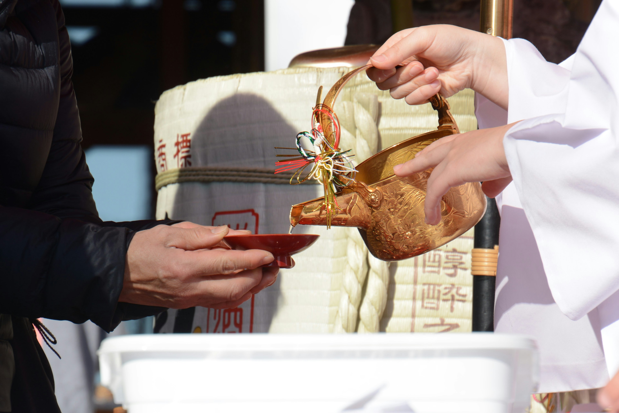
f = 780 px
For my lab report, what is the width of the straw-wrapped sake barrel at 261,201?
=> about 24.7 in
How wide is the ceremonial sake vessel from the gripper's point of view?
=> about 9.3 in
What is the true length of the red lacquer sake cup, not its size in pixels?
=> about 4.2 in
